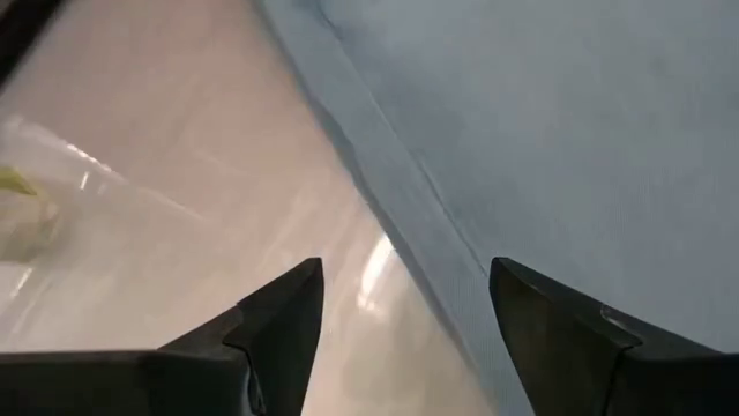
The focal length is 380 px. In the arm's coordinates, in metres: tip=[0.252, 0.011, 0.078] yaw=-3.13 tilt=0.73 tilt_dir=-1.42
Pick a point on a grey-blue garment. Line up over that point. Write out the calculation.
Grey-blue garment: pixel (529, 117)
Spot straight below the gripper: (414, 308)
Offset right in the picture: about 0.063 m
Offset up in the picture: about 0.091 m
Picture right, in the arm's axes = (cos(yaw), sin(yaw)) = (cos(-3.13), sin(-3.13)) = (-1.000, -0.012)
Picture up, in the arm's axes = (-sin(yaw), cos(yaw)) = (0.012, -1.000)
Move = offset right * picture right + offset up * picture up = 0.063 * (-1.000, -0.012) + 0.091 * (0.012, -1.000) = (-0.062, -0.092) m
Goal = tip + move = (0.252, 0.011) + (-0.062, -0.092) = (0.190, -0.081) m
Length of the move = sqrt((-0.062)^2 + (-0.092)^2) = 0.111 m
Lined up already (within 0.02 m)? 0.111 >= 0.02, so no
